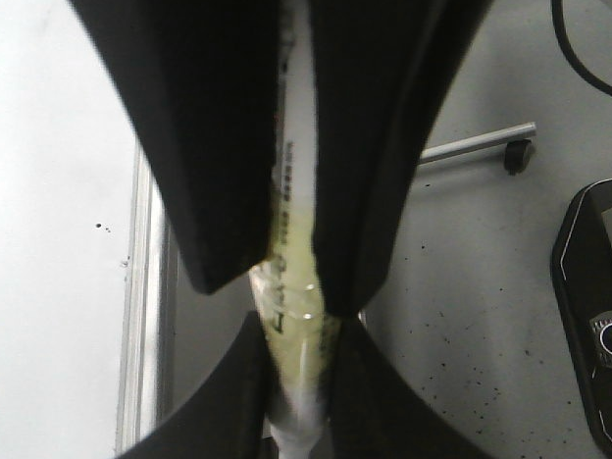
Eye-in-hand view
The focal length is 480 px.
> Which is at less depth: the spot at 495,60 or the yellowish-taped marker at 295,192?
That's the yellowish-taped marker at 295,192.
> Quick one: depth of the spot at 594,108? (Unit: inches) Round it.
39 inches from the camera.
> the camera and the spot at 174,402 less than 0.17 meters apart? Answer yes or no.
no
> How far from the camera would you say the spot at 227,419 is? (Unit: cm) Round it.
Around 7 centimeters.
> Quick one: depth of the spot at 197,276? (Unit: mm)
81 millimeters from the camera.
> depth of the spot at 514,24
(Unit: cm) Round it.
About 113 centimeters from the camera.
